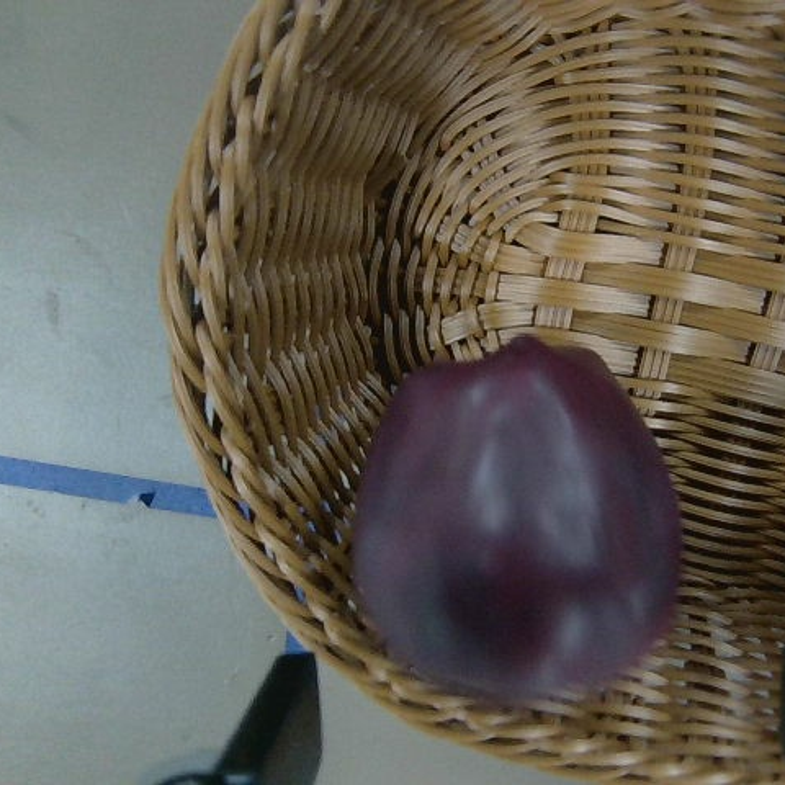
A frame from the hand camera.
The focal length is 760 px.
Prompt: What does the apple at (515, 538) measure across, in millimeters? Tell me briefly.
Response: Side to side, the width of the apple at (515, 538) is about 82 mm.

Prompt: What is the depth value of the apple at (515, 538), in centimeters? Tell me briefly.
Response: Looking through the camera, the apple at (515, 538) is about 17.0 cm away.

